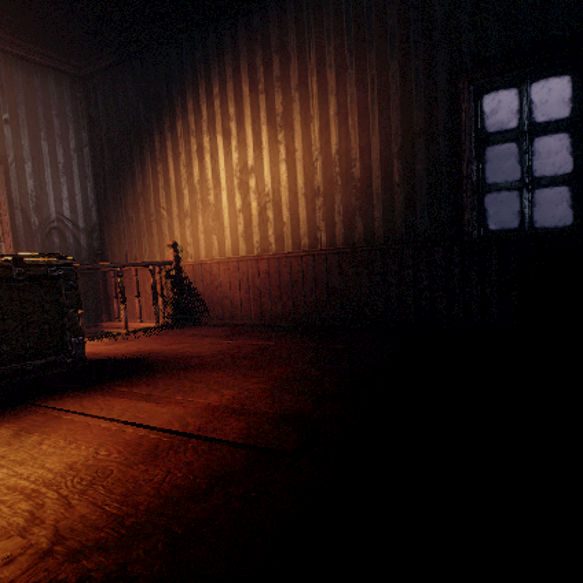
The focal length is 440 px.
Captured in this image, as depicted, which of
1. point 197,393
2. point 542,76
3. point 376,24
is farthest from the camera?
point 376,24

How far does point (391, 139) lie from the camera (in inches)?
177

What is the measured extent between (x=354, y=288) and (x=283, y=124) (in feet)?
6.70

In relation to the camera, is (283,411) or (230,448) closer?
(230,448)

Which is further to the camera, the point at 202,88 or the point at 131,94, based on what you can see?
the point at 131,94

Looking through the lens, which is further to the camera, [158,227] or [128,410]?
[158,227]

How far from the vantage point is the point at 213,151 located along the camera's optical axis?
5.65 m

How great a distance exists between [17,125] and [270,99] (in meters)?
3.54

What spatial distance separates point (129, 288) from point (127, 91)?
2.83 metres

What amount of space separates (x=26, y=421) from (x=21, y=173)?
493 cm

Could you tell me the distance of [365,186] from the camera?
4675 mm

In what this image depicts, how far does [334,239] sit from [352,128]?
1.16m

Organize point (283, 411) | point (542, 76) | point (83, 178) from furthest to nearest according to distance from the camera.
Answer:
point (83, 178), point (542, 76), point (283, 411)

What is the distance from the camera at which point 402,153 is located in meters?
4.46

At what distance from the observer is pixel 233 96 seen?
5429 mm

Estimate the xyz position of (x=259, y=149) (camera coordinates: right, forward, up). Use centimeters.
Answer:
(-40, 530, 168)

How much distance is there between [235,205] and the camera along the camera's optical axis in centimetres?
555

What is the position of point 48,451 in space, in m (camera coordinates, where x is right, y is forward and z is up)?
(-1.04, 1.80, -0.68)

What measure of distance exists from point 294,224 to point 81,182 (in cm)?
373

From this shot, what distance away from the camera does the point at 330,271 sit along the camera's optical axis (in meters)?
4.91

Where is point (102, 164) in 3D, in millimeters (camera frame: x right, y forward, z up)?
(-2933, 6777, 1950)

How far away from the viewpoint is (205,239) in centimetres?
585

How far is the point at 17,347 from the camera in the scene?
314cm
